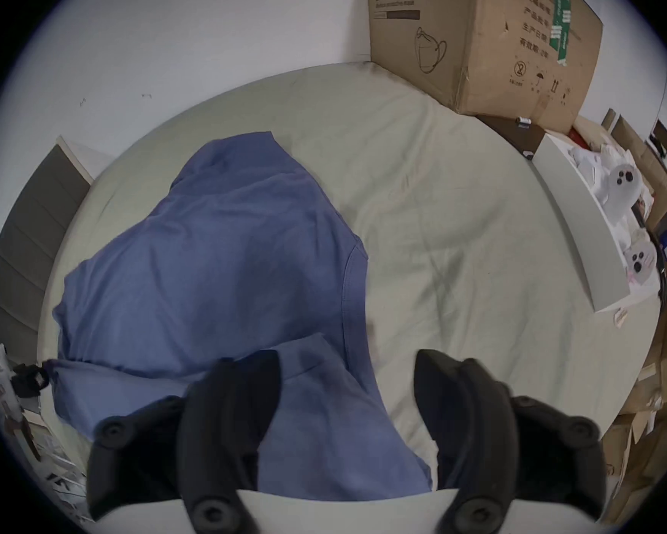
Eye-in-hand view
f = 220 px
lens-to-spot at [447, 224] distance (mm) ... 196
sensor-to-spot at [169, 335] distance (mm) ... 175
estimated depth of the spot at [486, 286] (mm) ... 163
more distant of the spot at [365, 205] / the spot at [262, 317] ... spot at [365, 205]
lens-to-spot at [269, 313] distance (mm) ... 175
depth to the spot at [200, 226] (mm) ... 233
